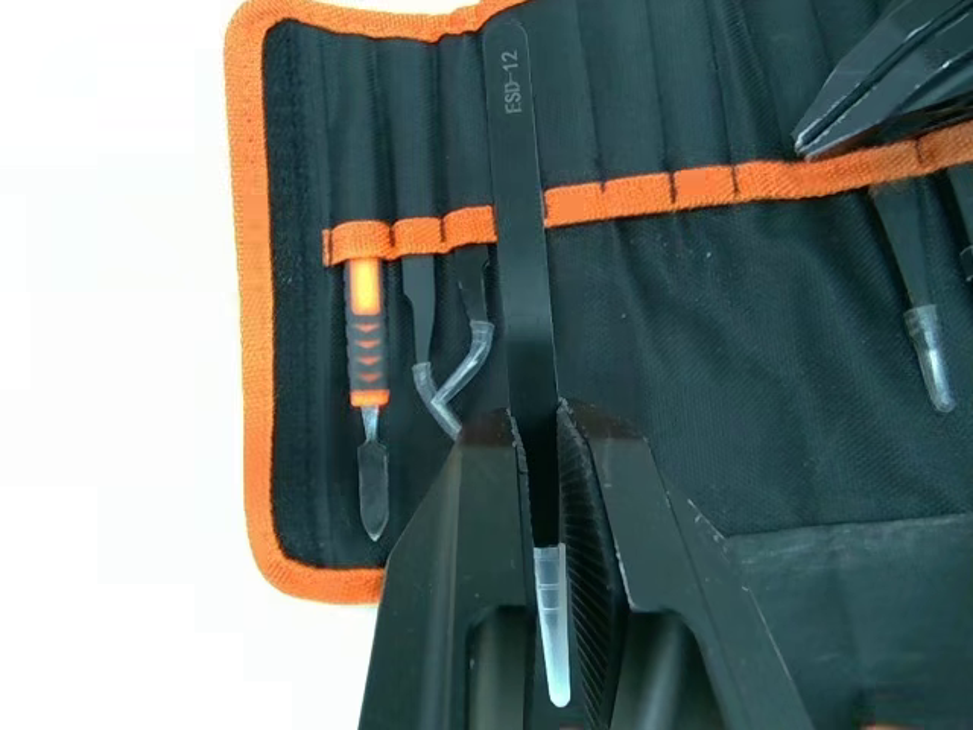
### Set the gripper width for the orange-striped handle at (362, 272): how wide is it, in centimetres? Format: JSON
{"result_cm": 1.0}

